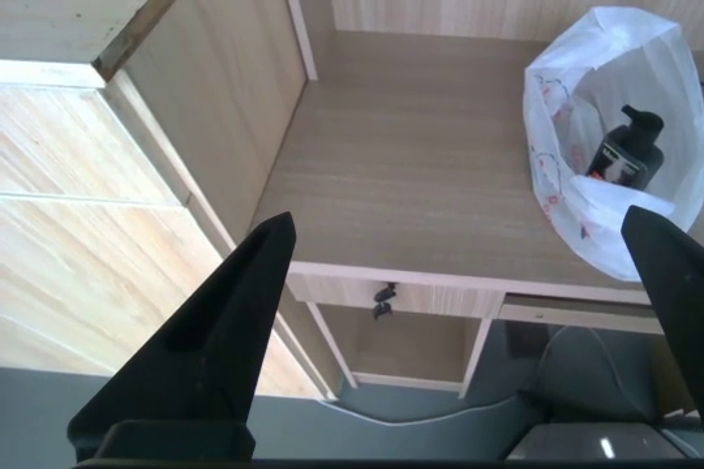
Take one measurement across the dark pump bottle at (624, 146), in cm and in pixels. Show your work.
Real span ~ 6.6 cm
Edge pixels: (604, 136), (660, 165)
Span in pixels = sqrt((660 - 604)**2 + (165 - 136)**2) = 63 px
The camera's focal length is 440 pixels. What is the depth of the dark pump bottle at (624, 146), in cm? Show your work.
Depth = focal length * real span / span in pixels = 440 * 6.6 / 63 = 46.1 cm
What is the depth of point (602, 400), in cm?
111.4
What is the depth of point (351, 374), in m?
1.03
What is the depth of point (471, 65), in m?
0.72
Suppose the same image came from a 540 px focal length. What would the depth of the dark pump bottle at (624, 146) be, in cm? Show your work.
Depth = focal length * real span / span in pixels = 540 * 6.6 / 63 = 56.6 cm
